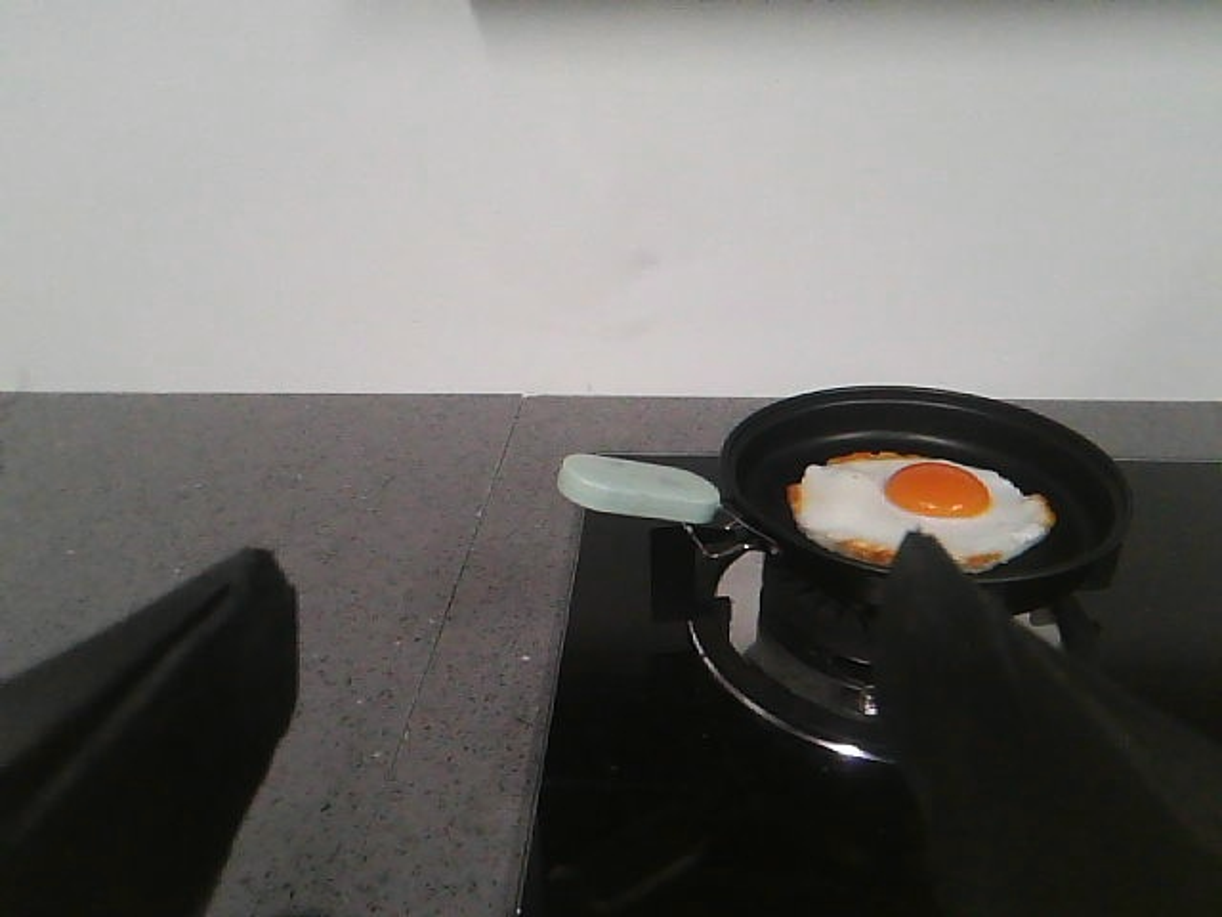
From the camera's view, relative to the egg, the pale green handle is on the left.
from the camera's view, the black frying pan at (x=1051, y=459) is, relative to the pale green handle, on the right.
